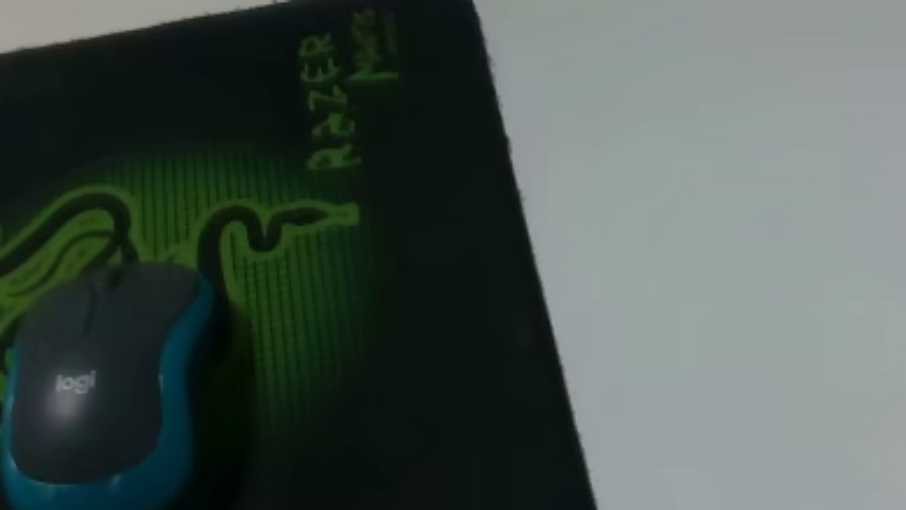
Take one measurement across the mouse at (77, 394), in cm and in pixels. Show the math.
Real size ≈ 5.3 cm
Edges: (7, 386), (194, 408)
Apparent size = √((194 - 7)² + (408 - 386)²) = 188 px
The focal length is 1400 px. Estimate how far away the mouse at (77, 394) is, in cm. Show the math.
Depth = focal length × real size / apparent size = 1400 × 5.3 / 188 = 39.5 cm
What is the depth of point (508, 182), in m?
0.48
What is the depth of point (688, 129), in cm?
48.5
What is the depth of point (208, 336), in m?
0.43
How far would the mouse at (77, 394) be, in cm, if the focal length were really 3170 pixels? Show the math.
Depth = focal length × real size / apparent size = 3170 × 5.3 / 188 = 89.4 cm
